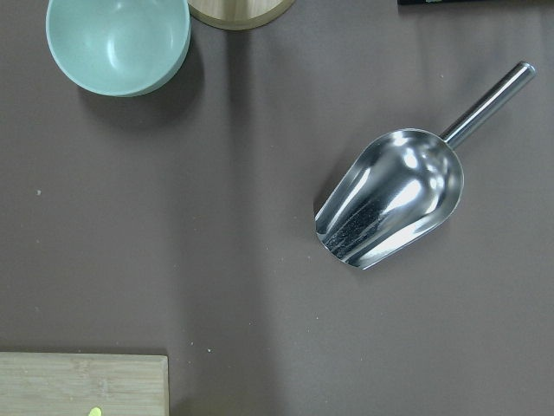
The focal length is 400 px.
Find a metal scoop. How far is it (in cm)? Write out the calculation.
Location: (401, 190)
Edge pixels: (412, 128), (457, 204)
Size in pixels = √((457 − 412)² + (204 − 128)²) = 88 px
Actual size ≈ 7.8 cm
Distance = focal length × actual size / size in pixels = 400 × 7.8 / 88 = 35.5 cm
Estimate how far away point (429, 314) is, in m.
0.396
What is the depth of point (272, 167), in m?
0.405
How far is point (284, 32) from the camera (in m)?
0.403
